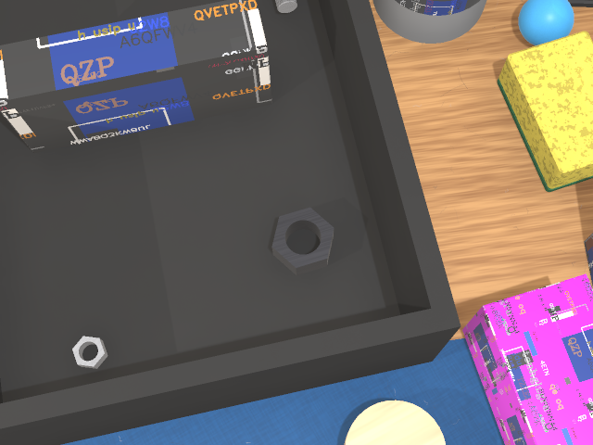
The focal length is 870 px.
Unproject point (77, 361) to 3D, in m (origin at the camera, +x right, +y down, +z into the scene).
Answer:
(-0.146, 0.092, 0.581)

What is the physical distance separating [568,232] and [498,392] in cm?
13.7

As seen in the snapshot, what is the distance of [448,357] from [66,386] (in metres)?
0.258

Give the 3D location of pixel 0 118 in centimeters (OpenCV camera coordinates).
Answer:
(-22.0, -7.7, 64.9)

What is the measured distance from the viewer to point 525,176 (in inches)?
24.83

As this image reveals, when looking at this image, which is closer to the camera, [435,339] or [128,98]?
[435,339]

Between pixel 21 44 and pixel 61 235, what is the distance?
0.136 m

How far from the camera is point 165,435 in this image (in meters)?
0.579

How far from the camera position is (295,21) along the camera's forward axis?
0.670 meters

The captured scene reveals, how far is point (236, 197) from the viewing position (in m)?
0.626

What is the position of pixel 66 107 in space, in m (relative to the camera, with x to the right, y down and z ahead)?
(-0.153, -0.077, 0.582)

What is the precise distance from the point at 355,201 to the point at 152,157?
0.151 metres

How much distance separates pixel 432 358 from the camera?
57.5cm

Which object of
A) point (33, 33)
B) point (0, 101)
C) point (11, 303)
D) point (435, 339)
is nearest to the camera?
point (435, 339)

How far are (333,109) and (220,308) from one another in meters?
0.169

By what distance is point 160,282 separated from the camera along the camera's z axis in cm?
60.8

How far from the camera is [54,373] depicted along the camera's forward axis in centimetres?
58.9

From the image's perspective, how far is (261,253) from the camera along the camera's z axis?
2.011ft

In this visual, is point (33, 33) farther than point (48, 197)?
Yes

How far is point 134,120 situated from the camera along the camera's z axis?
0.623m

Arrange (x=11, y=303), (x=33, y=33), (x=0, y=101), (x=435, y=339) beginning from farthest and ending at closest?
(x=33, y=33) → (x=11, y=303) → (x=0, y=101) → (x=435, y=339)

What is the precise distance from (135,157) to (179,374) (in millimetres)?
217
